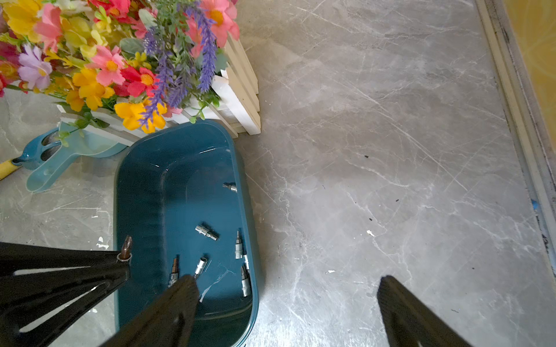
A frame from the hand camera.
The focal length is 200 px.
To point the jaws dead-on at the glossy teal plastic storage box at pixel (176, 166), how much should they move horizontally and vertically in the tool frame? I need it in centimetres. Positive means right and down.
[-17.5, 4.2]

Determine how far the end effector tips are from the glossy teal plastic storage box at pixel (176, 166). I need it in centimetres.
28.4

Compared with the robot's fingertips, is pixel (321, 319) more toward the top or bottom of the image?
bottom

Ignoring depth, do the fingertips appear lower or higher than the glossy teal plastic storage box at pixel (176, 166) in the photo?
lower

